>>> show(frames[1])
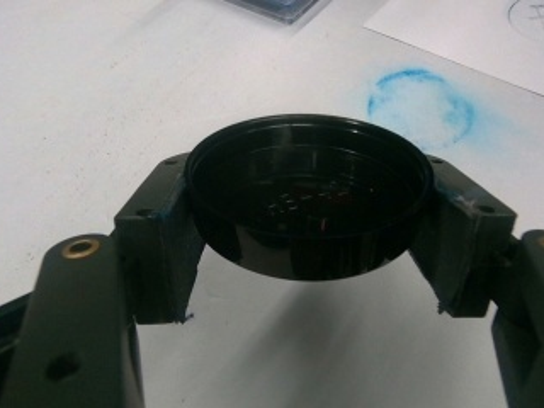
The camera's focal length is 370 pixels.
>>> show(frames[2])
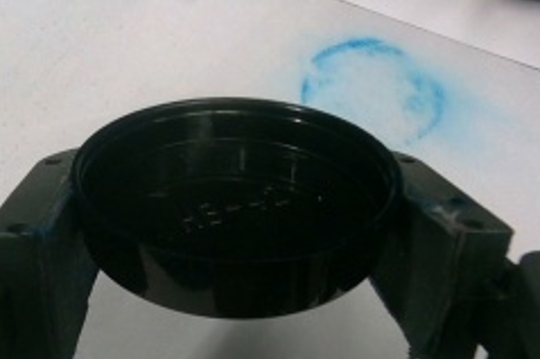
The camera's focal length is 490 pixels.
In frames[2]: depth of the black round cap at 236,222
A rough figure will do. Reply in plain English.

The depth is 4 in.

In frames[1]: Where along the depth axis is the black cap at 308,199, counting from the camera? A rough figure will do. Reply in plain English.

I'd estimate 4 in.

